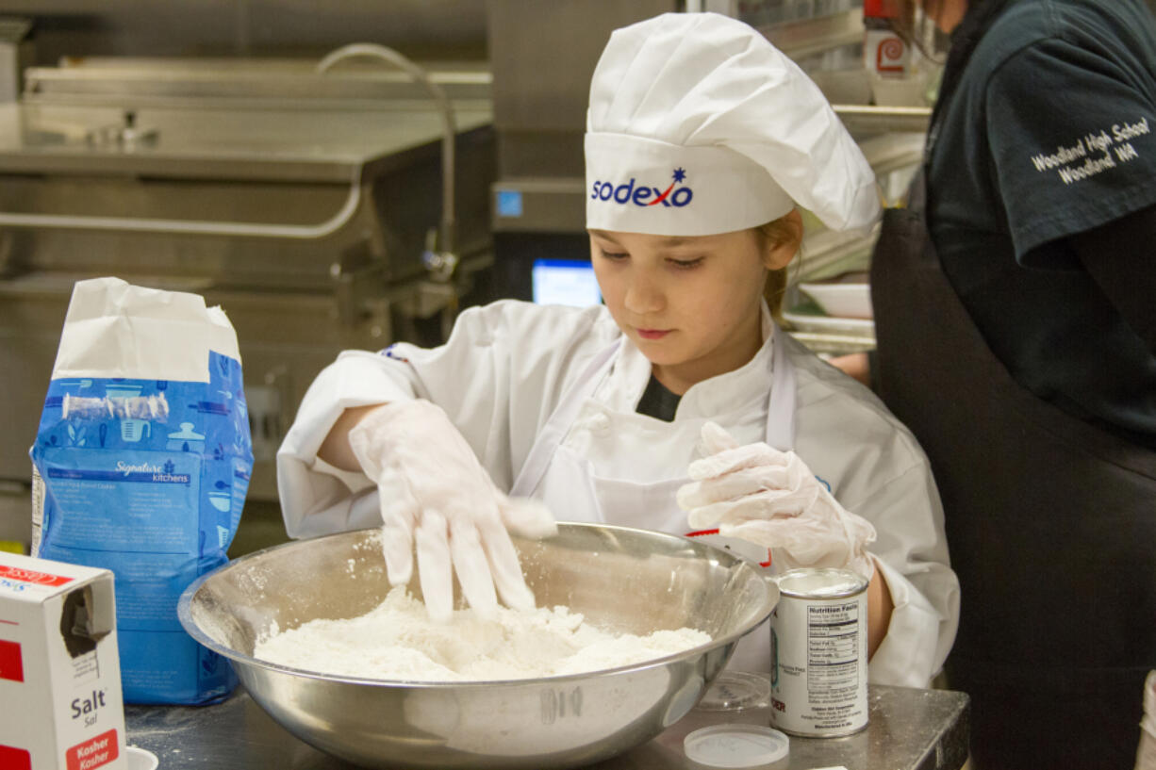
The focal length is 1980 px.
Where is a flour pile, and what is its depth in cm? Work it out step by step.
Position in the image: (465, 646)
Endpoints: (256, 646), (707, 638)
Size in pixels = √((707 - 256)² + (646 - 638)²) = 451 px
Actual size ≈ 31.3 cm
Distance = focal length × actual size / size in pixels = 1980 × 31.3 / 451 = 137.4 cm
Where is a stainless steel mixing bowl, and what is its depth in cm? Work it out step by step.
Position in the image: (487, 709)
Endpoints: (197, 639), (770, 612)
Size in pixels = √((770 - 197)² + (639 - 612)²) = 574 px
Actual size ≈ 36.8 cm
Distance = focal length × actual size / size in pixels = 1980 × 36.8 / 574 = 126.9 cm
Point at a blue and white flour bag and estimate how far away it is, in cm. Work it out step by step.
Position in the image: (144, 468)
Endpoints: (123, 281), (162, 701)
Size in pixels = √((162 - 123)² + (701 - 281)²) = 422 px
Actual size ≈ 29.2 cm
Distance = focal length × actual size / size in pixels = 1980 × 29.2 / 422 = 137.0 cm
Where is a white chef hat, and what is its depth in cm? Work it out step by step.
Position in the image: (714, 136)
Endpoints: (591, 101), (873, 179)
Size in pixels = √((873 - 591)² + (179 - 101)²) = 293 px
Actual size ≈ 23.5 cm
Distance = focal length × actual size / size in pixels = 1980 × 23.5 / 293 = 158.8 cm
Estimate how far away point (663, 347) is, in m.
1.652
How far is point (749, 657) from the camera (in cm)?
156.0
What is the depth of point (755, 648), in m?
1.562
